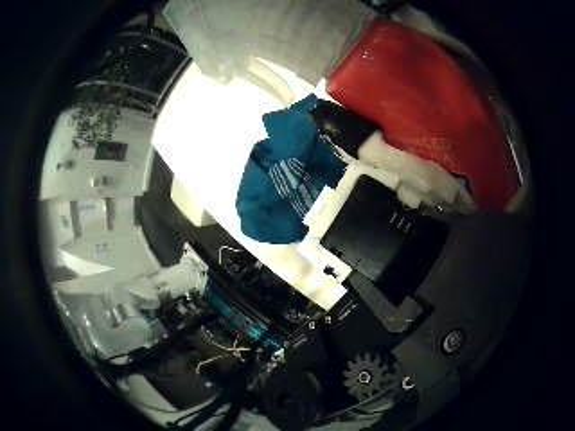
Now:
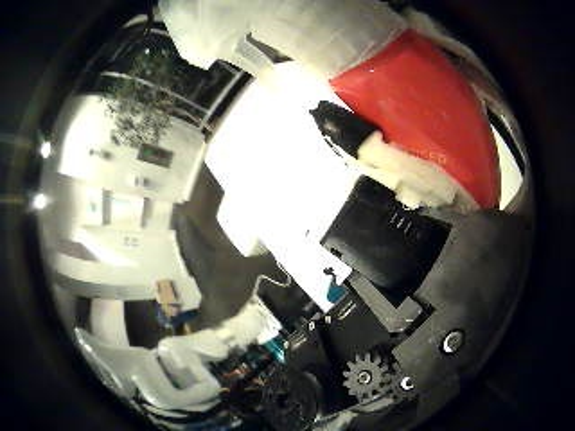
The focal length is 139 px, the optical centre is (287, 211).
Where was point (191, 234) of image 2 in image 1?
[155, 224]
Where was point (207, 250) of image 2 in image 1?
[171, 236]
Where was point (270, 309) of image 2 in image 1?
[199, 255]
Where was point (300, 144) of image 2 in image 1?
[217, 102]
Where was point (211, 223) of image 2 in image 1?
[168, 206]
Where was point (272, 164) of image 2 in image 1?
[196, 125]
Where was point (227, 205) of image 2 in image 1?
[177, 182]
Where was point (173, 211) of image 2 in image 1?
[135, 205]
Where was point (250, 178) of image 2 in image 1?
[181, 143]
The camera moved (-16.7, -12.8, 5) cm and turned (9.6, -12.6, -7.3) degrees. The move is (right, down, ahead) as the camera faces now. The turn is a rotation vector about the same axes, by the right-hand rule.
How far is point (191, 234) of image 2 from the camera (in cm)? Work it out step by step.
In image 1: (155, 224)
Lens distortion: too large to triangulate
Depth: about 241.6 cm
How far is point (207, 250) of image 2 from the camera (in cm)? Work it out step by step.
In image 1: (171, 236)
Lens distortion: too large to triangulate
Depth: about 198.3 cm
